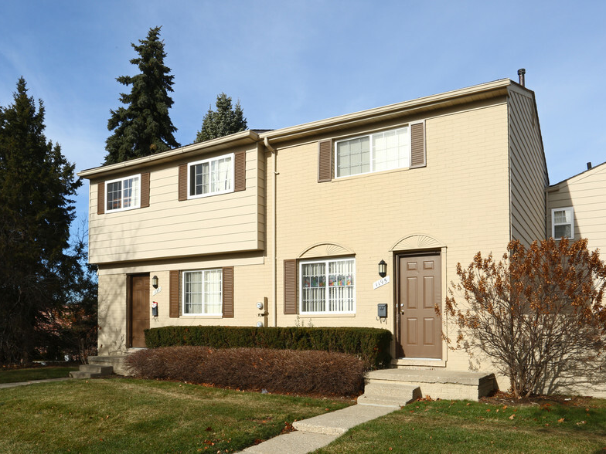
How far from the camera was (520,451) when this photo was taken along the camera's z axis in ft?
18.9

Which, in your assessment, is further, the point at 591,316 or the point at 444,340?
the point at 444,340

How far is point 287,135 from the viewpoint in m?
12.3

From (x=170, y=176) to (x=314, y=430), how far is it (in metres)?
8.94

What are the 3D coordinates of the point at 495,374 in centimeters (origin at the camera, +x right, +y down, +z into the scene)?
(330, 254, 923)

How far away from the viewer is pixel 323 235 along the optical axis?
458 inches

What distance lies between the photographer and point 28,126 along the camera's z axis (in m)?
19.6

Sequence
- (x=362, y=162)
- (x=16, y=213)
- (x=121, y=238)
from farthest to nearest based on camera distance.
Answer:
(x=16, y=213) → (x=121, y=238) → (x=362, y=162)

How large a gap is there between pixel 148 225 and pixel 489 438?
10.6 metres

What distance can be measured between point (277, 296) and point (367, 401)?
410cm

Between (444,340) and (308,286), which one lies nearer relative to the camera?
(444,340)

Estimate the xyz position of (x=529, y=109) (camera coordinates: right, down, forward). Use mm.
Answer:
(5070, -2643, 12064)

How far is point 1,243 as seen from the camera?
54.3 ft

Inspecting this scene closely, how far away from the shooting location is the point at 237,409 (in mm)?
8192

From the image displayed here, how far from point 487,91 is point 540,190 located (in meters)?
4.50

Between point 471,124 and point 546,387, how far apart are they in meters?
4.79

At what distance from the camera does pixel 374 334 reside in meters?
9.88

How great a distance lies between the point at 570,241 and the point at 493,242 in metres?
4.80

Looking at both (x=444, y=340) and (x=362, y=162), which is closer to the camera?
(x=444, y=340)

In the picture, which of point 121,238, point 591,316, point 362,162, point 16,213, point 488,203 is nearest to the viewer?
point 591,316

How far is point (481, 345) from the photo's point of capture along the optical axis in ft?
30.7

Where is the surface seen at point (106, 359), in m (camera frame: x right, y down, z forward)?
(-4.94, 3.33, 13.72)

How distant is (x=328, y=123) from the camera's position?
11.5 m
